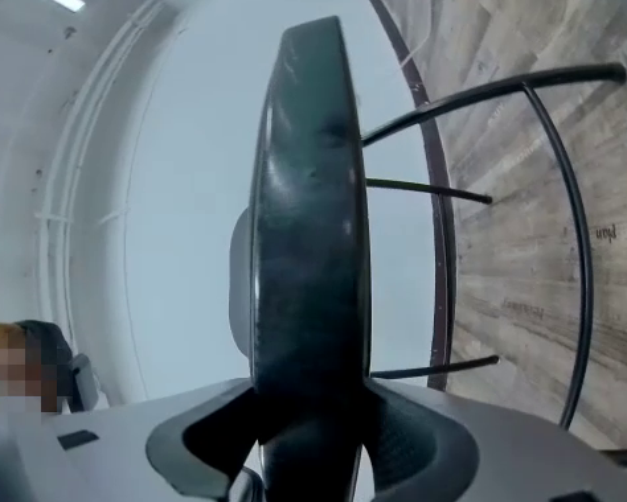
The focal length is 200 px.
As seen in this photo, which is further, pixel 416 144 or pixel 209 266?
pixel 209 266

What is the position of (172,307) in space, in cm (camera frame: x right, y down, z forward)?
(-83.7, 31.3, 99.3)

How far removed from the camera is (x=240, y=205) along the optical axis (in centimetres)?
92.7

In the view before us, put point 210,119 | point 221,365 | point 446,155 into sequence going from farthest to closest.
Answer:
point 210,119 → point 221,365 → point 446,155

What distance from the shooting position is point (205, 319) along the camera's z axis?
0.929 meters

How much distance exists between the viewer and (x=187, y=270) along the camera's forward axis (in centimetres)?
98.3

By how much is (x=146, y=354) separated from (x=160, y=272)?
65.8 centimetres

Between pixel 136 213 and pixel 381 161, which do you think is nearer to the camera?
pixel 381 161

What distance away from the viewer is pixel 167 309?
1002mm

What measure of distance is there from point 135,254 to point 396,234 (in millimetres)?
1586

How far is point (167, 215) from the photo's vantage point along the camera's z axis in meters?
1.056

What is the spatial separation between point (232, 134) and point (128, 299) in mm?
1337

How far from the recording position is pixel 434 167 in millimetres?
700

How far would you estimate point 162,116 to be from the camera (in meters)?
1.183

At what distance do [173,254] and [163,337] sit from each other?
549mm

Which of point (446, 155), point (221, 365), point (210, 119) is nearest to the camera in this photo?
point (446, 155)

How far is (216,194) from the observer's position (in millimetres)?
972

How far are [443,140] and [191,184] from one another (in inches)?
49.21

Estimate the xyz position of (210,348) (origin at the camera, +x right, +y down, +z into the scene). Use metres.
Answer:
(-0.551, 0.510, 0.908)

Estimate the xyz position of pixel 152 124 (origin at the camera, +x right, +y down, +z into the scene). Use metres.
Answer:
(-1.236, -1.049, 1.204)

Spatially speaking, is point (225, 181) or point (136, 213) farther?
point (136, 213)

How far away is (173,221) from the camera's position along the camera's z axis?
1.037 meters

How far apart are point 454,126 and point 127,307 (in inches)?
83.56
